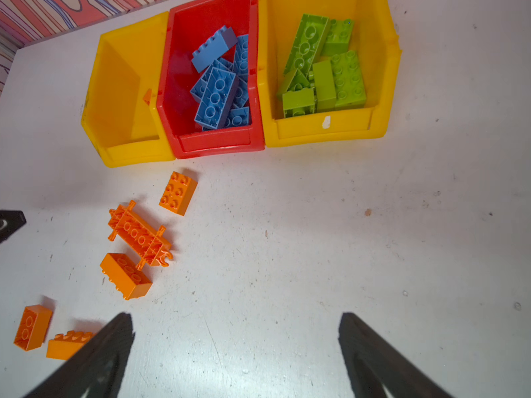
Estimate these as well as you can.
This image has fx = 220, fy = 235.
Q: Align with the red container located at (195, 20): left or right?
A: left
Q: Align with the long jagged orange assembly located at (147, 241): left or right?
A: left
Q: Align with the yellow container located at (375, 37): left or right?
A: right
Q: Tell me how much farther the gripper must advance to line up with the red container located at (195, 20). Use mm. No need to be exact. Write numbers in words.
A: three hundred five millimetres
Q: Using the camera on the wrist, should the hand be nudged up or down to point right at the red container located at (195, 20)?
A: up
Q: If I want the jaws centered on the yellow container located at (375, 37) vertically in the wrist view, how far up or down do I go (mm)? No need to be exact. Write numbers in words.
A: up by one hundred twenty millimetres
